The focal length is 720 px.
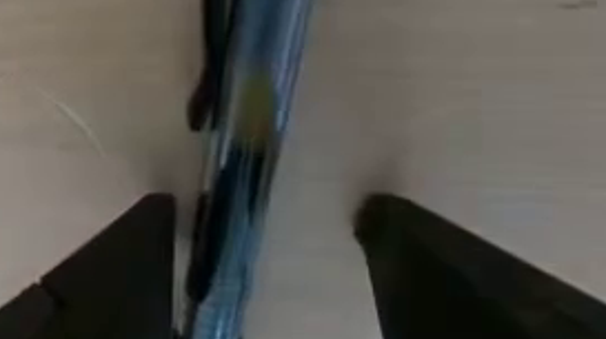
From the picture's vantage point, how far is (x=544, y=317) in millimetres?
72

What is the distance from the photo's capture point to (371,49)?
0.090m

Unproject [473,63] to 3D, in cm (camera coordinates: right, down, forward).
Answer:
(2.1, -1.3, 9.2)

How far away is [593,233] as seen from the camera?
106mm

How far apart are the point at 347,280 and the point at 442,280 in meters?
0.026

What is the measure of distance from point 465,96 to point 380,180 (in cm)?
1.6

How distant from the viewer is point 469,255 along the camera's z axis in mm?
86

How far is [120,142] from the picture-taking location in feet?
0.309

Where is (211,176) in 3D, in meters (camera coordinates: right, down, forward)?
(-0.012, 0.001, 0.092)

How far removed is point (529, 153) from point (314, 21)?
1.34 inches

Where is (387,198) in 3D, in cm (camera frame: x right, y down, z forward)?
(1.1, 0.4, 10.2)

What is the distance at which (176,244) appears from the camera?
10.1cm

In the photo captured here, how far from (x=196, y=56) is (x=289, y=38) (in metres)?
0.013

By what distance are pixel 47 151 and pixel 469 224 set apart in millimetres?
59

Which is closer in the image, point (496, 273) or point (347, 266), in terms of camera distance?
point (496, 273)

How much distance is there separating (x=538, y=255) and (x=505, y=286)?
0.032 m

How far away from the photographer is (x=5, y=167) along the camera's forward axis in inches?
3.72

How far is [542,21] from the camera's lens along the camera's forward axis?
90 mm

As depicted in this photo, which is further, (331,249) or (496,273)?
(331,249)

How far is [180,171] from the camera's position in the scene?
9.7 cm
